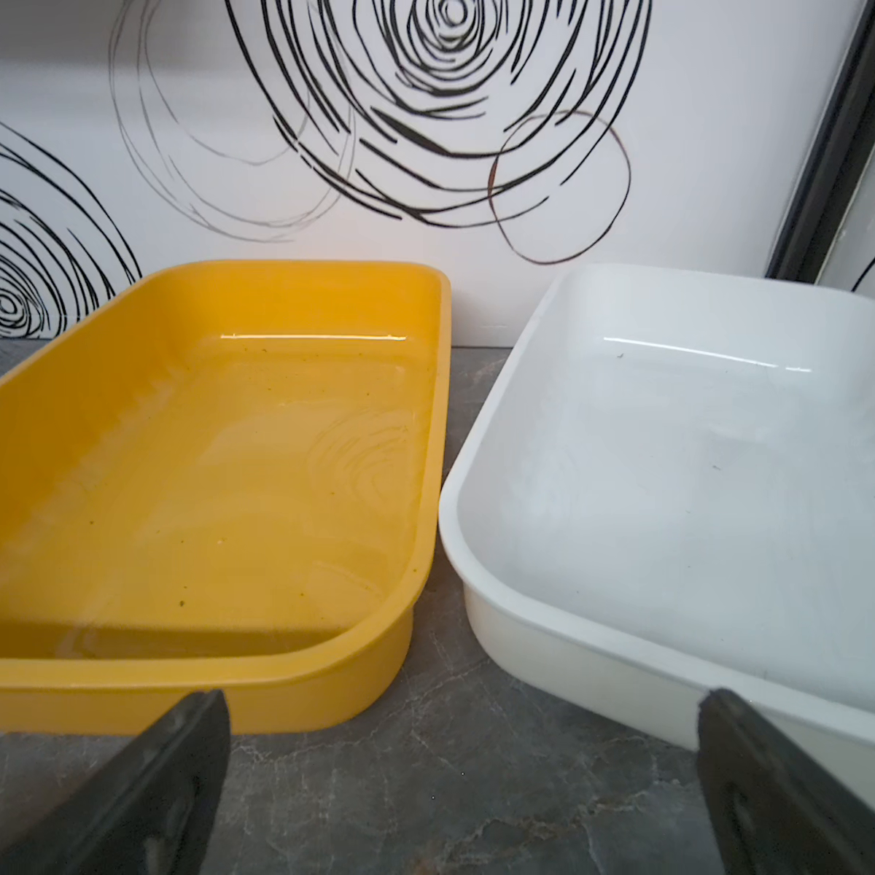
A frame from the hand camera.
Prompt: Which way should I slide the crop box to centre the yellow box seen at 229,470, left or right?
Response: left

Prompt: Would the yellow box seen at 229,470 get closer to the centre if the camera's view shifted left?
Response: yes

